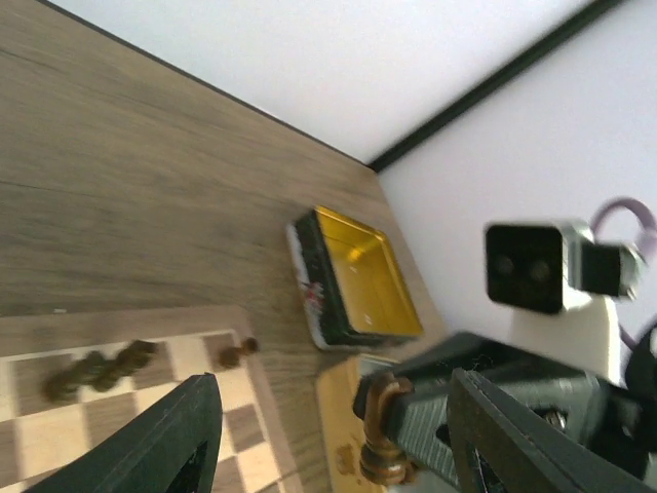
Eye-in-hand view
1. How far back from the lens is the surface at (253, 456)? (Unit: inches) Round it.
About 12 in
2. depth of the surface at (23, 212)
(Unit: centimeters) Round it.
About 28 cm
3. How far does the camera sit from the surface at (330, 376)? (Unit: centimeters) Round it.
About 41 cm
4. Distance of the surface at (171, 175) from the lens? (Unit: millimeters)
About 411 mm
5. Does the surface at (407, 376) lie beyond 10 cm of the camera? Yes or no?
Yes
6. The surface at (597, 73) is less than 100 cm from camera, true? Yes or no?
Yes
